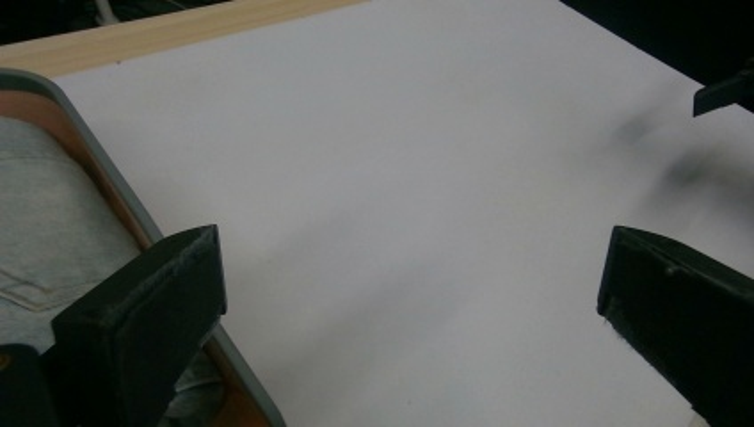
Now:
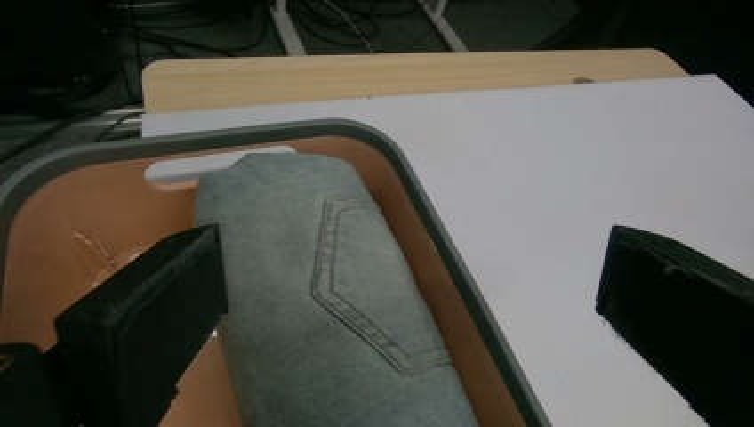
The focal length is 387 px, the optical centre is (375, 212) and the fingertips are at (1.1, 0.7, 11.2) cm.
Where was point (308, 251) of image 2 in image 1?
out of view
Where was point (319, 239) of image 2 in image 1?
out of view
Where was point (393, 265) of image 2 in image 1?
[52, 207]
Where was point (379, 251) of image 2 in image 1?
[33, 196]
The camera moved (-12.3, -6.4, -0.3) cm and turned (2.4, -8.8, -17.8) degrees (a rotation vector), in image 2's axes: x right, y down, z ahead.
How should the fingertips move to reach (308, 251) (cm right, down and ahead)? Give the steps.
In image 1: out of view, so can't triangulate
Estimated depth ~ 18.8 cm
Right of the camera = (x - centre x) * depth / focal length = (308 - 375) * 18.8 / 387 = -3.3 cm
Down from the camera = (y - centre y) * depth / focal length = (251 - 212) * 18.8 / 387 = 1.9 cm
Offset = (right, down, depth) - fingertips = (-3.3, 1.9, 18.8) - (1.1, 0.7, 11.2) = (-4.4, 1.2, 7.6) cm
If I closed now, would that point be between the fingertips? no
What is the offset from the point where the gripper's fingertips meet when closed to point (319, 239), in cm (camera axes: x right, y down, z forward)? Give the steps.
In image 1: out of view, so can't triangulate
Estimated depth ~ 19.3 cm
Right of the camera = (x - centre x) * depth / focal length = (319 - 375) * 19.3 / 387 = -2.8 cm
Down from the camera = (y - centre y) * depth / focal length = (239 - 212) * 19.3 / 387 = 1.3 cm
Offset = (right, down, depth) - fingertips = (-2.8, 1.3, 19.3) - (1.1, 0.7, 11.2) = (-3.9, 0.6, 8.1) cm
If I closed now, would that point be between the fingertips? no
